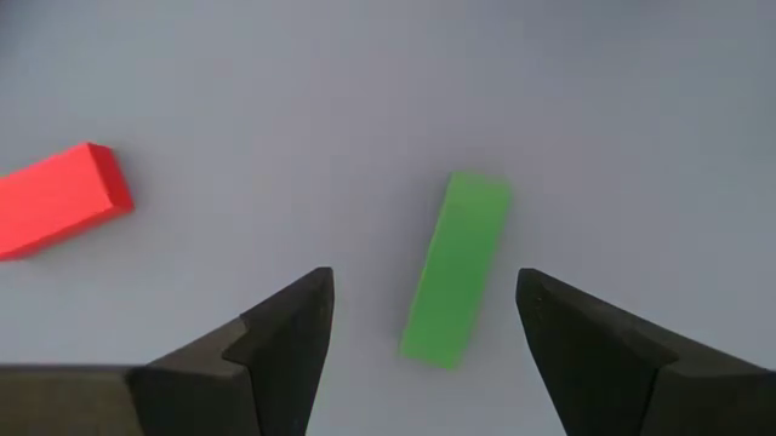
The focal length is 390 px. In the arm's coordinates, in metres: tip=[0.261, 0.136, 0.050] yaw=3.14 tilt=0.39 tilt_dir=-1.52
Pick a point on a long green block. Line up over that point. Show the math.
Long green block: at (457, 267)
Spot straight below the gripper: (420, 276)
Offset right in the picture ≈ 0.015 m
Offset up in the picture ≈ 0.003 m
Picture right, in the arm's axes = (cos(yaw), sin(yaw)) = (cos(3.14), sin(3.14)) = (-1.000, 0.002)
Picture up, in the arm's axes = (-sin(yaw), cos(yaw)) = (-0.002, -1.000)
Move = offset right × picture right + offset up × picture up = 0.015 × (-1.000, 0.002) + 0.003 × (-0.002, -1.000) = (-0.015, -0.003) m
Target = tip + move = (0.261, 0.136) + (-0.015, -0.003) = (0.246, 0.133) m
Distance to move = √((-0.015)² + (-0.003)²) = 0.015 m
Lined up already (within 0.02 m)? 0.015 < 0.02, so yes
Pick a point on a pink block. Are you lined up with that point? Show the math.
Pink block: at (61, 200)
Spot straight below the gripper: (420, 276)
Offset right in the picture ≈ -0.143 m
Offset up in the picture ≈ 0.030 m
Picture right, in the arm's axes = (cos(yaw), sin(yaw)) = (cos(3.14), sin(3.14)) = (-1.000, 0.002)
Picture up, in the arm's axes = (-sin(yaw), cos(yaw)) = (-0.002, -1.000)
Move = offset right × picture right + offset up × picture up = -0.143 × (-1.000, 0.002) + 0.030 × (-0.002, -1.000) = (0.143, -0.030) m
Target = tip + move = (0.261, 0.136) + (0.143, -0.030) = (0.404, 0.106) m
Distance to move = √(0.143² + (-0.030)²) = 0.146 m
Lined up (within 0.02 m)? 0.146 ≥ 0.02, so no
